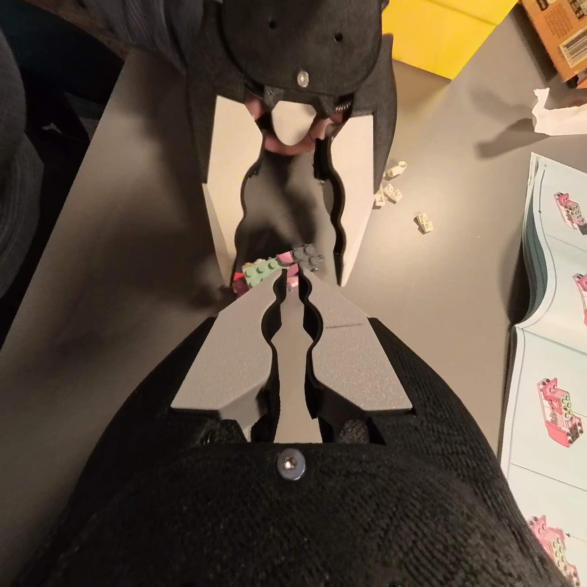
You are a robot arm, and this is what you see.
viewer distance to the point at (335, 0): 11 centimetres
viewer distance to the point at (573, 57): 26 centimetres
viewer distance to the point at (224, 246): 15 centimetres
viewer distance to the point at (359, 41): 12 centimetres
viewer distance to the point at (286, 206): 21 centimetres
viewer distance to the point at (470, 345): 20 centimetres
